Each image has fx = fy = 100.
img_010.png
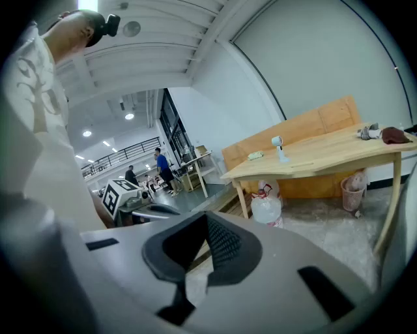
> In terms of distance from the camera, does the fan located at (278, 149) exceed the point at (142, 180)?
no
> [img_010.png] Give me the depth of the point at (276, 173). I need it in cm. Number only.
51
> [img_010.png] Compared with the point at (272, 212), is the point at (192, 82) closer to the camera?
no
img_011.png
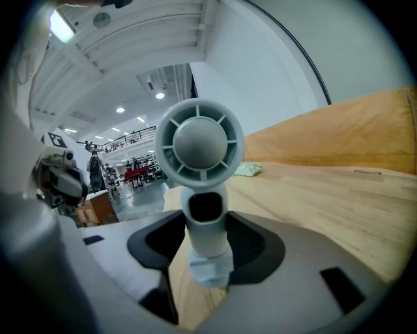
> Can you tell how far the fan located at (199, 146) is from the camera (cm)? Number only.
7
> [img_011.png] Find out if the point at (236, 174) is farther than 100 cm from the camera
no
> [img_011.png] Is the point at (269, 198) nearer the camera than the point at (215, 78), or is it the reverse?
point at (269, 198)
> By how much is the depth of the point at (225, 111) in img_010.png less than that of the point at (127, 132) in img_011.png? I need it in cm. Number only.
398
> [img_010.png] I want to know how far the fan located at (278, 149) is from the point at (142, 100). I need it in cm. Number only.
657
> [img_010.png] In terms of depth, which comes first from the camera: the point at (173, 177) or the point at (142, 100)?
point at (173, 177)
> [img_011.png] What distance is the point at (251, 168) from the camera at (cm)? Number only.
49
